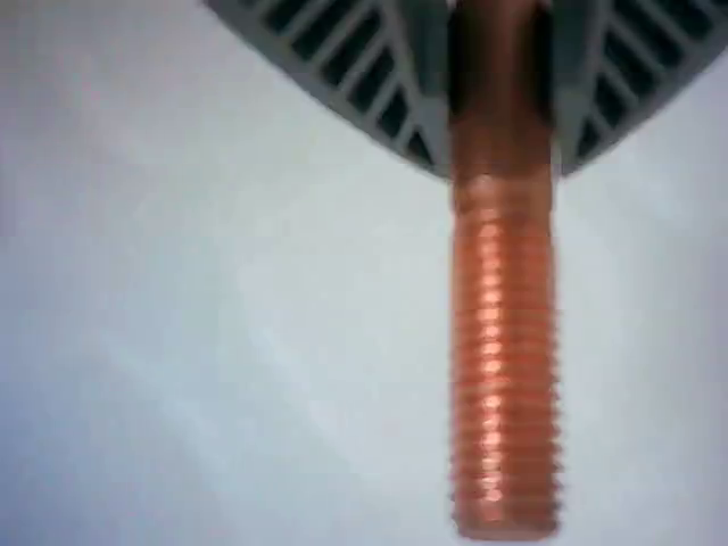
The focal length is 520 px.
What's the depth of the spot at 719,122 in this frame?
A. 16.6 cm
B. 29.3 cm
C. 9.4 cm
A.
Can you tell how far the spot at 725,196 is from the camera?
A. 17.7 cm
B. 4.2 cm
C. 36.3 cm
D. 8.6 cm
A.
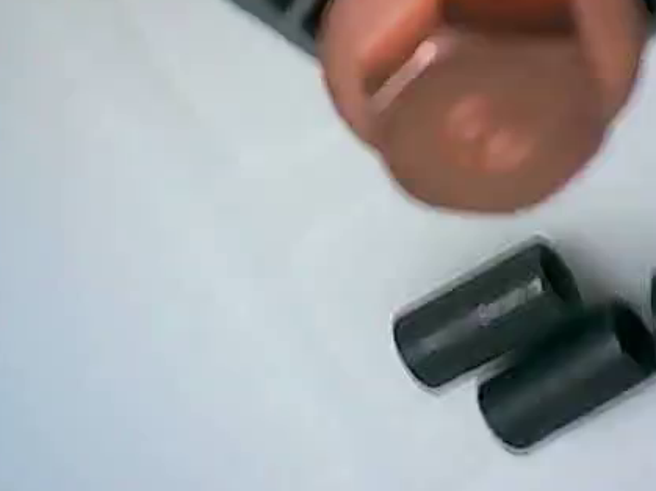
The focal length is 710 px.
What's the depth of the spot at 110,194 in this frame?
A. 26.3 cm
B. 49.1 cm
A.
Can you tell how far the spot at 57,158 is from the camera?
A. 18.4 cm
B. 26.2 cm
B.
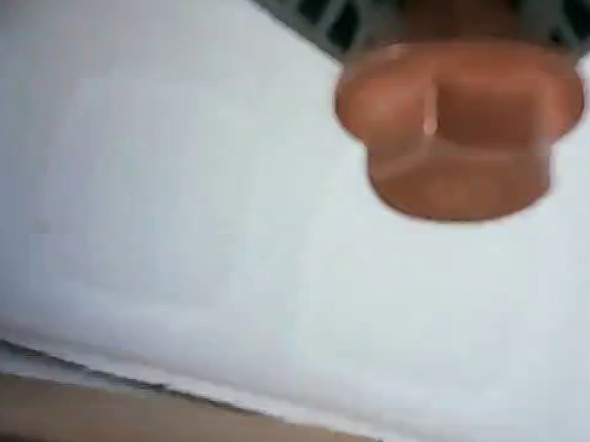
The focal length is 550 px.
What's the depth of the spot at 258,369 in this frame?
A. 12.2 cm
B. 5.8 cm
C. 25.6 cm
C.
Can you tell how far the spot at 248,173 is from the camera?
A. 24.2 cm
B. 3.8 cm
C. 13.0 cm
D. 7.0 cm
A.
